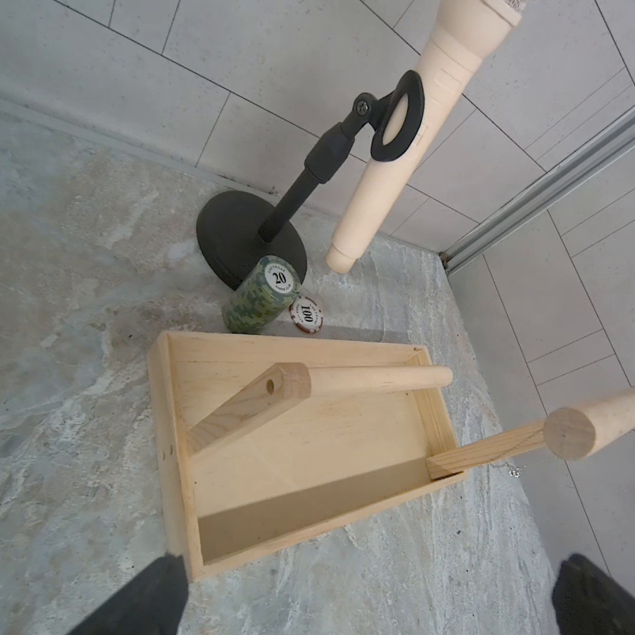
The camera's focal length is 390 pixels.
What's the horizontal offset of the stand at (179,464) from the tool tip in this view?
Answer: 0.112 m to the left
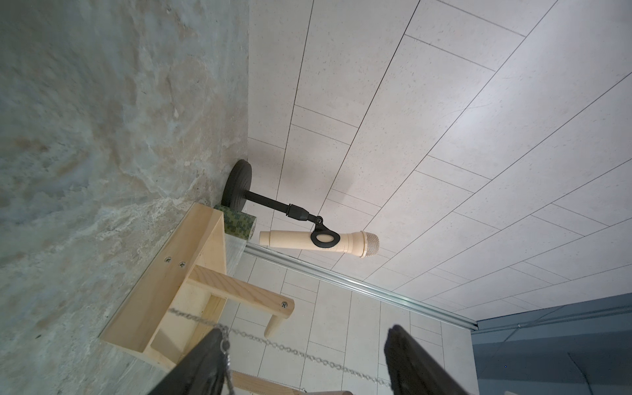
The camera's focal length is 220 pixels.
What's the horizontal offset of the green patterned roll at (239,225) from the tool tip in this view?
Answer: 0.103 m to the left
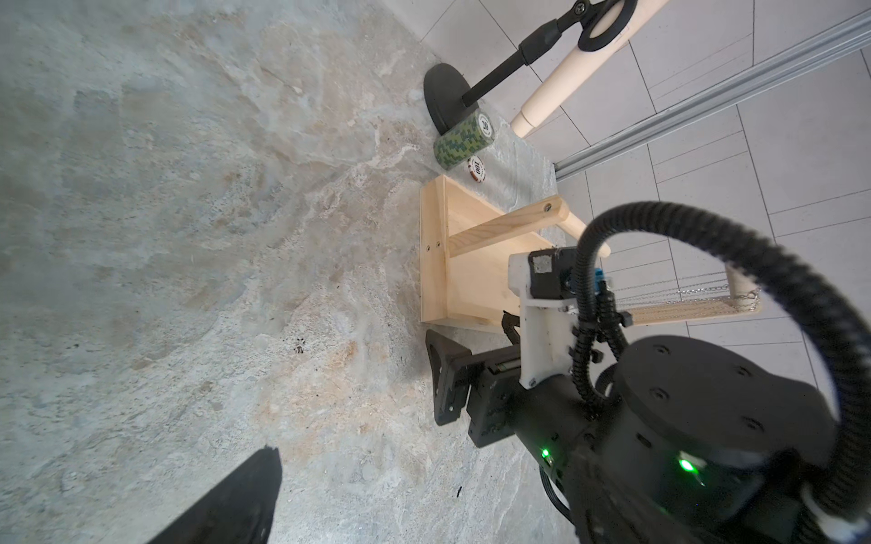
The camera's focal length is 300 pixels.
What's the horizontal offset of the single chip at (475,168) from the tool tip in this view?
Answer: 0.077 m to the right
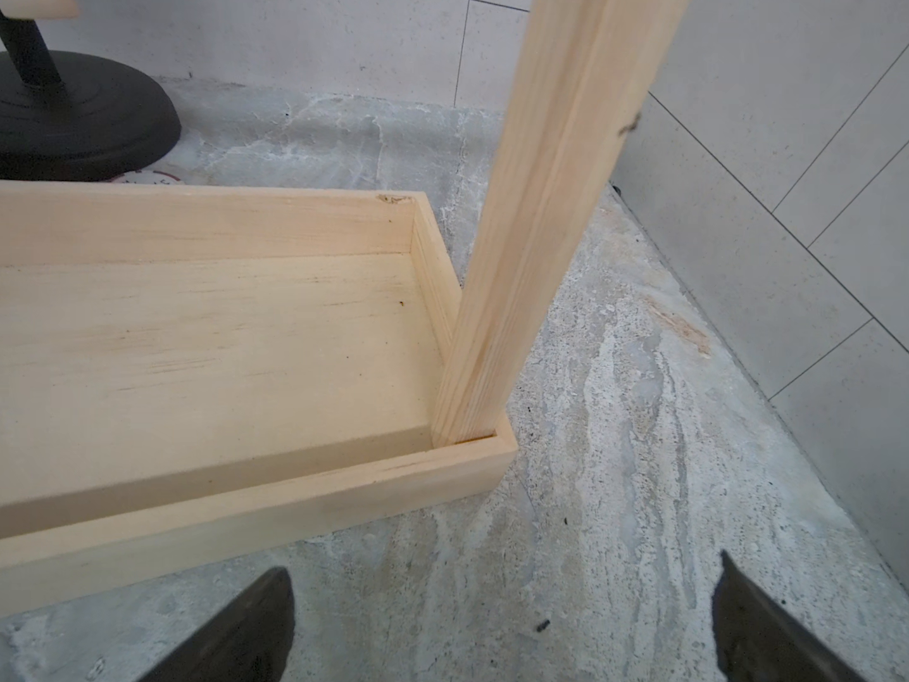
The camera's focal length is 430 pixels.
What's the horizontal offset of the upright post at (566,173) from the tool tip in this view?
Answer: 0.013 m to the right
